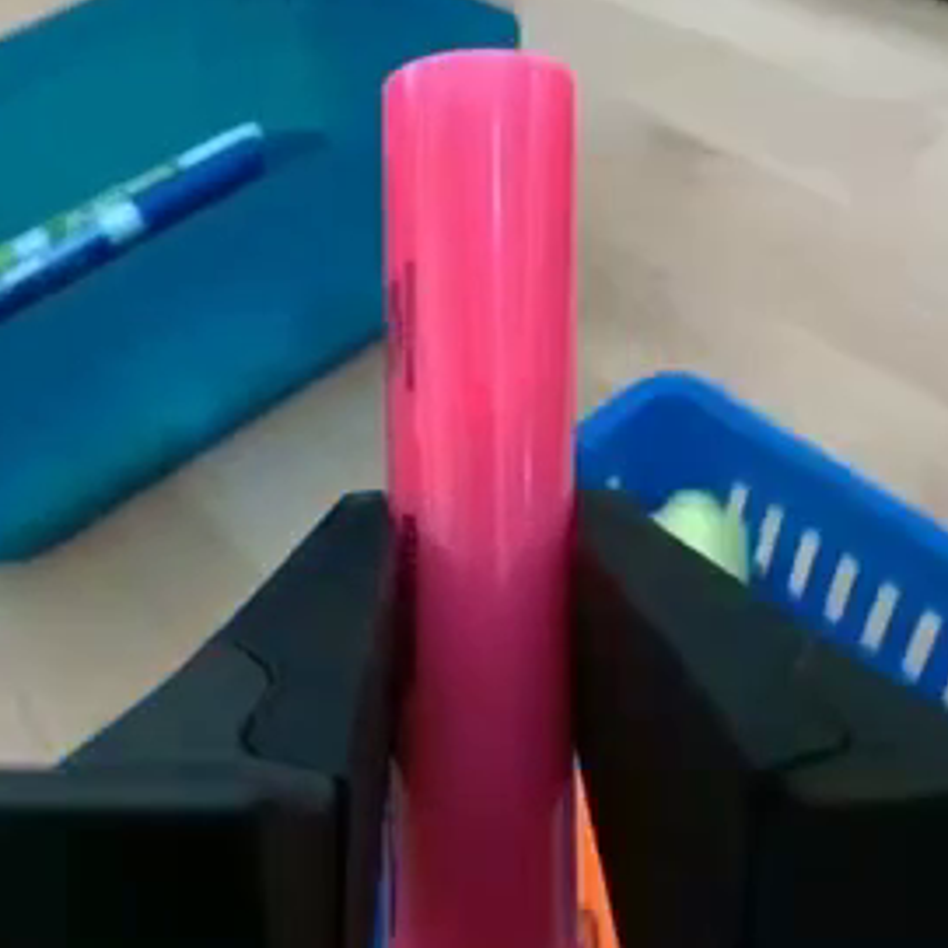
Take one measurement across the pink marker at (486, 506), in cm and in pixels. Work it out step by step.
Actual size ~ 1.6 cm
Edge pixels: (389, 508), (571, 506)
Size in pixels = sqrt((571 - 389)**2 + (508 - 506)**2) = 182 px
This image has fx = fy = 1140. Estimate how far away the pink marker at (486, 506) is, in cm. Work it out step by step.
Distance = focal length * actual size / size in pixels = 1140 * 1.6 / 182 = 10.0 cm
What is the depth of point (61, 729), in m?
0.23
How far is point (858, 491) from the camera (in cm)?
17.4
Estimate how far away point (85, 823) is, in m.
0.04
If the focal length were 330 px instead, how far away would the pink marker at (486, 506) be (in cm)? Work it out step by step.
Distance = focal length * actual size / size in pixels = 330 * 1.6 / 182 = 2.9 cm
